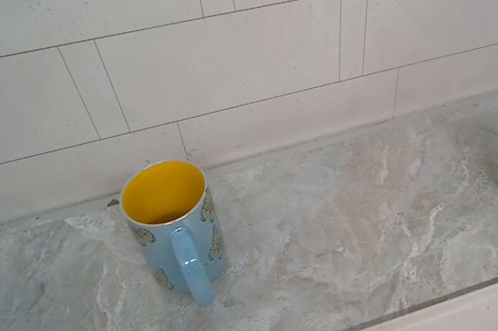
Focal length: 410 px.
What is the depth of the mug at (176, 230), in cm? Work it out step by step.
True size ≈ 14.6 cm
Edge pixels: (152, 164), (204, 306)
Size in the image = √((204 − 152)² + (306 − 164)²) = 151 px
Distance = focal length × true size ÷ size in the image = 410 × 14.6 ÷ 151 = 39.6 cm
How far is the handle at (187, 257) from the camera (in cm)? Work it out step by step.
True size ≈ 7.5 cm
Edge pixels: (176, 228), (206, 305)
Size in the image = √((206 − 176)² + (305 − 228)²) = 83 px
Distance = focal length × true size ÷ size in the image = 410 × 7.5 ÷ 83 = 37.0 cm
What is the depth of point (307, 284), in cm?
45.7
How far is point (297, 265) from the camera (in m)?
0.474
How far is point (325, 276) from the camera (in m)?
0.463
